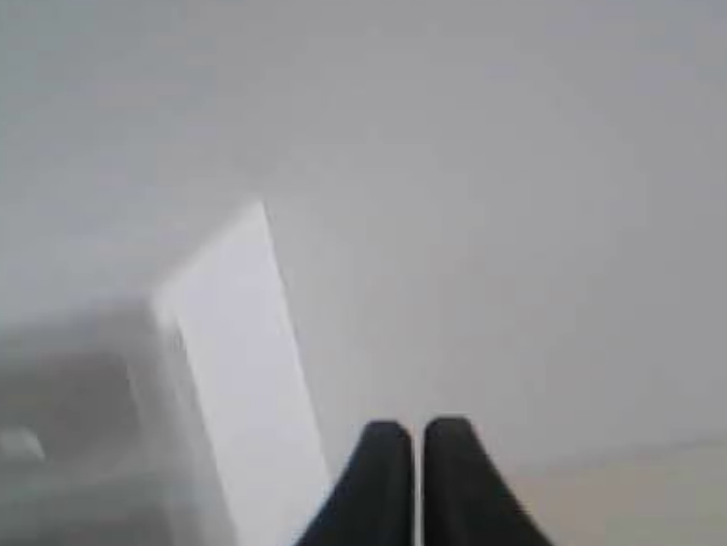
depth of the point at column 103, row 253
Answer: I'd say 699 millimeters.
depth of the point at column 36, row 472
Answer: I'd say 486 millimeters.
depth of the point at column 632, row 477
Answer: I'd say 686 millimeters.
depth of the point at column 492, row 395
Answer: I'd say 698 millimeters.
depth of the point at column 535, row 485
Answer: I'd say 710 millimeters.
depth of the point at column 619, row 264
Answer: I'd say 665 millimeters.
